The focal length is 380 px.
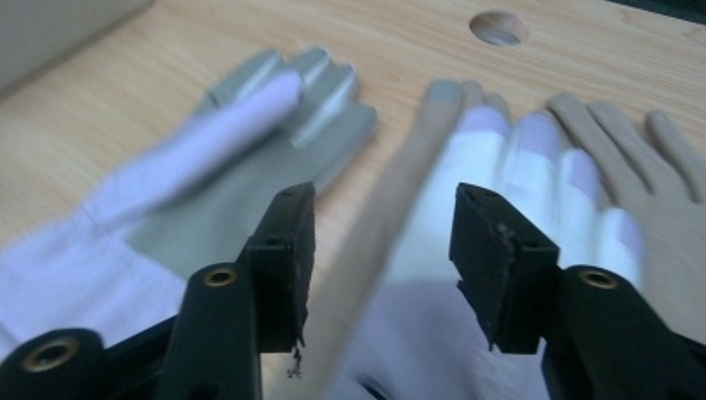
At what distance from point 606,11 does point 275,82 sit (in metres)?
0.31

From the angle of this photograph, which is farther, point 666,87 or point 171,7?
point 171,7

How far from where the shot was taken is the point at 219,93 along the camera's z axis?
24.6 cm

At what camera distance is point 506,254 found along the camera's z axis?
7.4 cm

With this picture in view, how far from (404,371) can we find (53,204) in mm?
236

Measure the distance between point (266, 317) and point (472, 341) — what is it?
9.1cm

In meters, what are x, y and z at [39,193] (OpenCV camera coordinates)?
(-0.202, -0.004, 0.237)

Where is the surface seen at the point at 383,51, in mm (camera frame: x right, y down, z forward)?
(25, -121, 306)

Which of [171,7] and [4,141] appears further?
[171,7]

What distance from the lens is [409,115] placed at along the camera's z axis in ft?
0.88

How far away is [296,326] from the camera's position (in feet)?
0.25

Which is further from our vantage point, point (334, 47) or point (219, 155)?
point (334, 47)

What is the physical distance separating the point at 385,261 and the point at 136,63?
0.863 feet

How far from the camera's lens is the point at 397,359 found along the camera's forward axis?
5.58 inches

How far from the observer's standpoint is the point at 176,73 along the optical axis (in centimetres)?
29.6

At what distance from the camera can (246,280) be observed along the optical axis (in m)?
0.07

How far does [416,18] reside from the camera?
0.33 m

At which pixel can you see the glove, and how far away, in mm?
(501, 164), 183 mm
